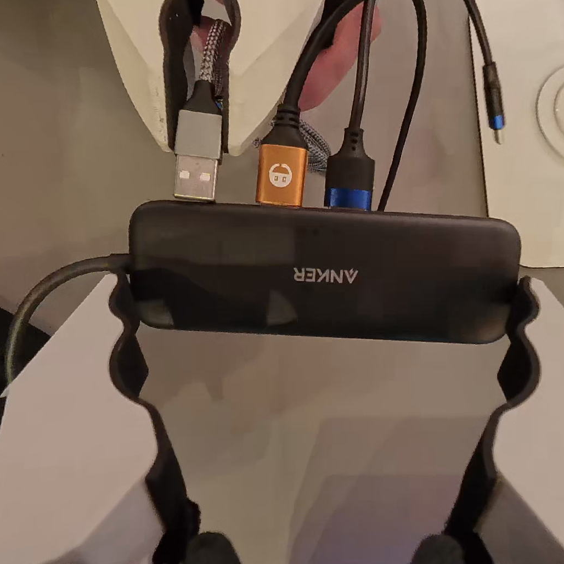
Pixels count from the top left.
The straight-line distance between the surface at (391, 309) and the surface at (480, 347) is seven inches.
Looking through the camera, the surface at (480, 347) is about eleven inches away.
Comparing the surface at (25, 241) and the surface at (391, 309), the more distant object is the surface at (25, 241).
